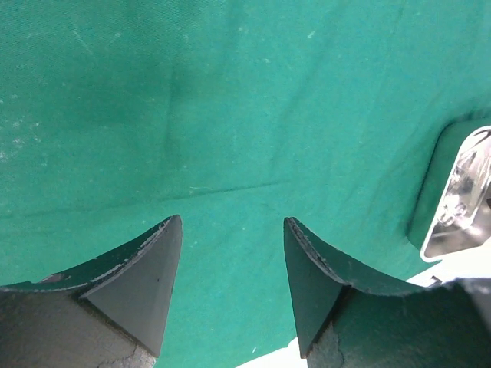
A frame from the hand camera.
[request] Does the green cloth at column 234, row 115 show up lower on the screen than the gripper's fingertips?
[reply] No
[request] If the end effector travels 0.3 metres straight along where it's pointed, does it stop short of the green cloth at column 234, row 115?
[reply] No
